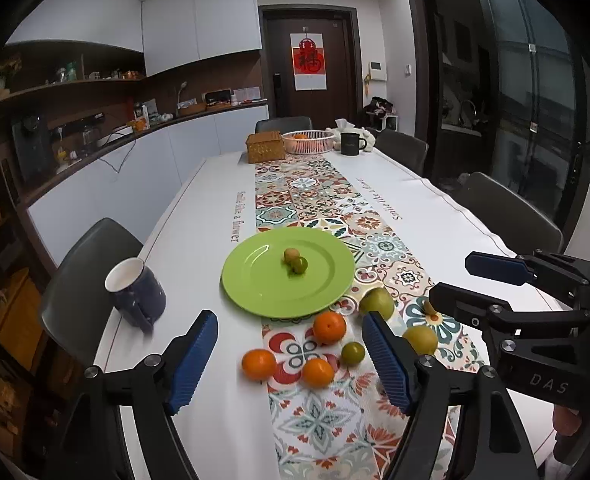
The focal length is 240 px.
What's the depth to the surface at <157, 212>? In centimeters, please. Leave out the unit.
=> 144.7
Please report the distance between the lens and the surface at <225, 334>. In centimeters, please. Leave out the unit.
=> 30.3
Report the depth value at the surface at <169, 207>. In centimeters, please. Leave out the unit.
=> 68.4
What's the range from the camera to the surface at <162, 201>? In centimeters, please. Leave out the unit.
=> 153.8
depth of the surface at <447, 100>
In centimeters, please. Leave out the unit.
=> 198.3
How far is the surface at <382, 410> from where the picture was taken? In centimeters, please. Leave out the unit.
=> 19.9
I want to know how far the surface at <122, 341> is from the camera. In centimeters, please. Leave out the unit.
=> 28.4
